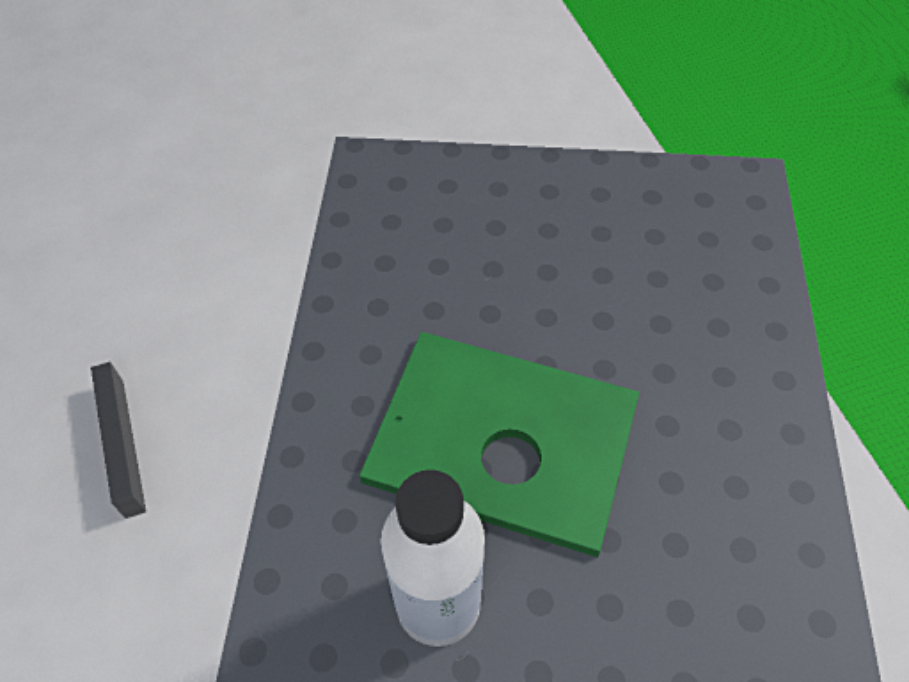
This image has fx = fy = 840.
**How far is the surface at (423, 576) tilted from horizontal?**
69 deg

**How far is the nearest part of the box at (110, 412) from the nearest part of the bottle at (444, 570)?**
0.168 meters

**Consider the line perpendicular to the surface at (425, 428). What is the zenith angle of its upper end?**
0 deg

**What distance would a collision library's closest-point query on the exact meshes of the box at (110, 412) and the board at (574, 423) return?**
0.136 meters

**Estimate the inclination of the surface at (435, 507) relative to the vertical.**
90 deg

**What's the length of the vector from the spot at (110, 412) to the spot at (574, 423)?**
0.299 meters

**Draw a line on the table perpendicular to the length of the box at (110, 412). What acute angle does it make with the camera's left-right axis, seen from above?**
20 deg

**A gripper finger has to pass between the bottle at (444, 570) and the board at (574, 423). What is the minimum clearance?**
0.031 meters

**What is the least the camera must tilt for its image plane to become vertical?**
57 deg

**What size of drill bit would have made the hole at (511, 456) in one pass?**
0.039 meters

